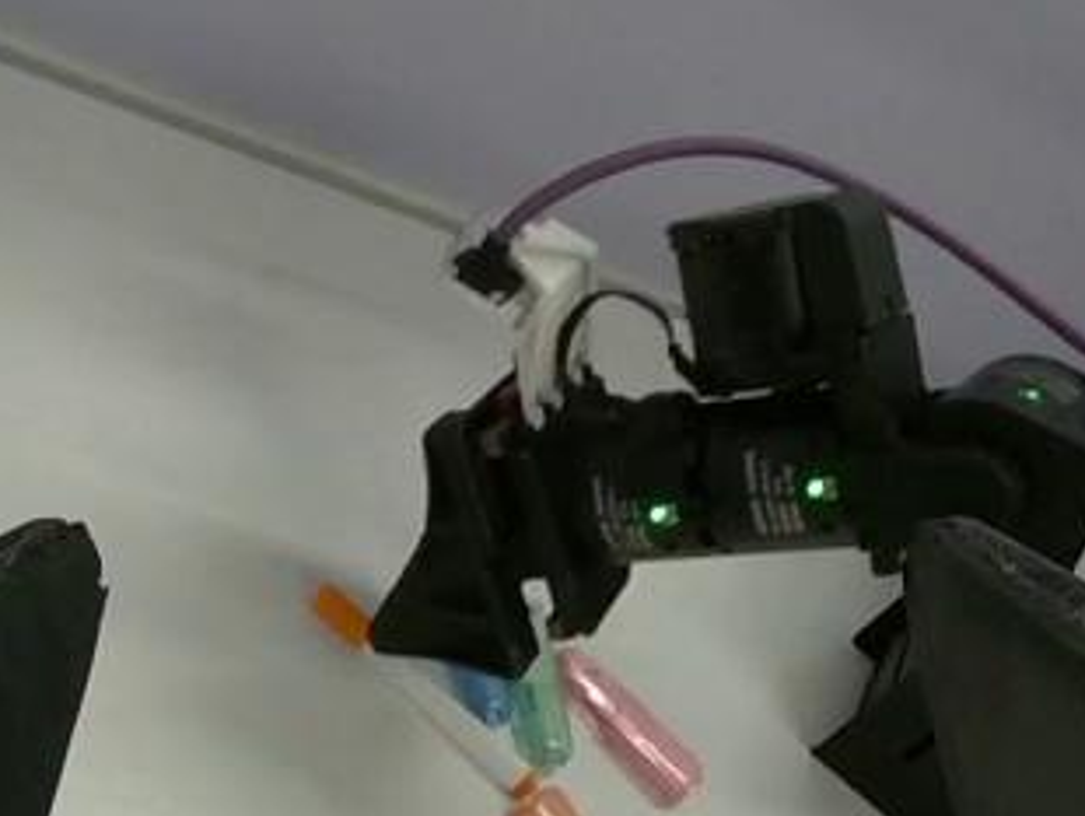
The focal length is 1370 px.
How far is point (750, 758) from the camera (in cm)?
65.8
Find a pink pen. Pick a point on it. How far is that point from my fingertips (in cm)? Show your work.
Where the fingertips would meet: at (498, 544), depth ≈ 14.9 cm
Pink pen: at (656, 758), depth ≈ 60.9 cm
Forward = object depth - fingertip depth = 60.9 - 14.9 = 46.0 cm
Right of the fingertips ≈ 5.2 cm
Down from the fingertips ≈ 14.5 cm
Distance = sqrt(forward^2 + right^2 + down^2) = sqrt(46.0^2 + 5.2^2 + 14.5^2) = 48.5 cm
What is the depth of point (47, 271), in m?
0.621
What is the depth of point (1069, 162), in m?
0.909
